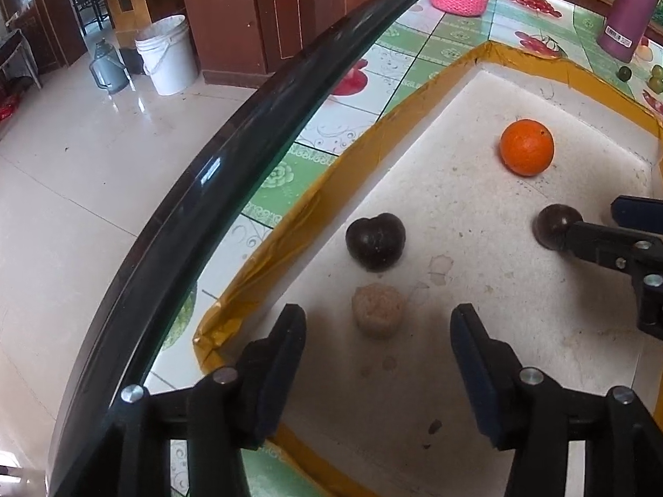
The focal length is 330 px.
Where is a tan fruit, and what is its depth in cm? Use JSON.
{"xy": [379, 310], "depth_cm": 12.9}
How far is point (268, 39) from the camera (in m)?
1.218
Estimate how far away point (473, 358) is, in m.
0.085
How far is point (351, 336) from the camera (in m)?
0.135
